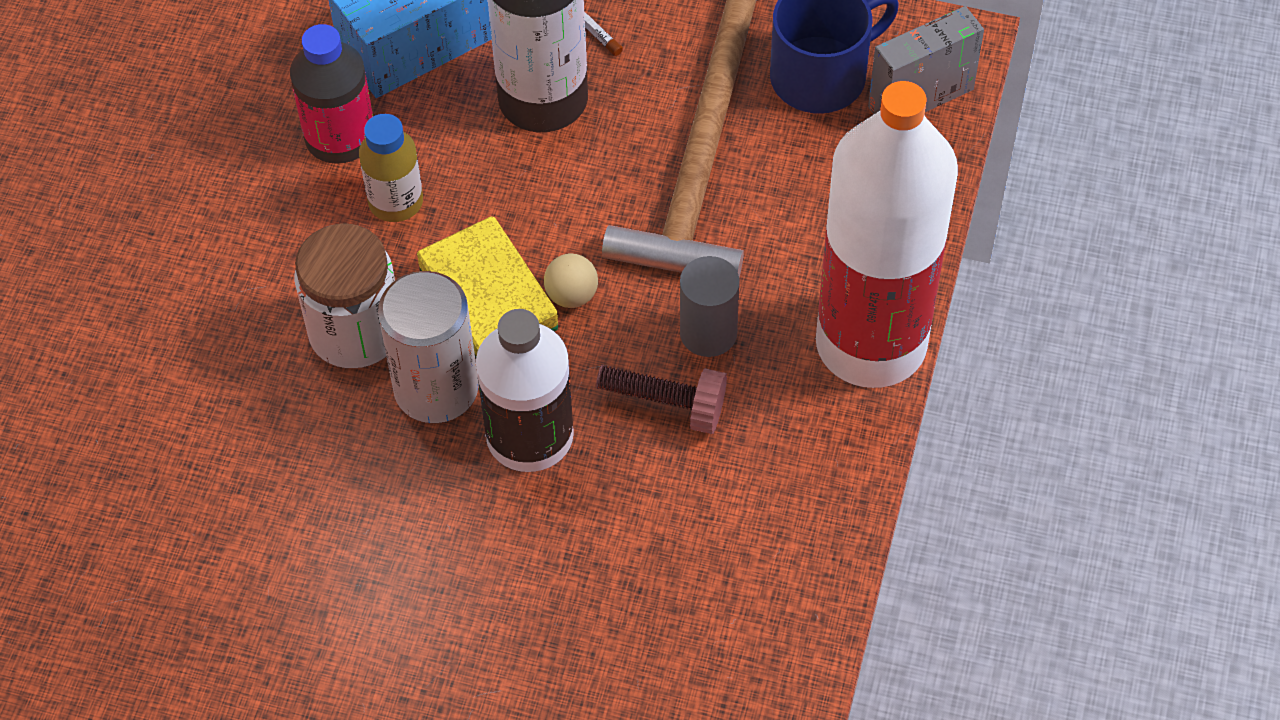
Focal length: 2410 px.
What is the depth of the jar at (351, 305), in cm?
195.8
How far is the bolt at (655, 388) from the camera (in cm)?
189.8
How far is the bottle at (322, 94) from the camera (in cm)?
194.1
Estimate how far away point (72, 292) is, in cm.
192.4
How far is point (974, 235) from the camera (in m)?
2.77
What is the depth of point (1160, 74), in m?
2.94
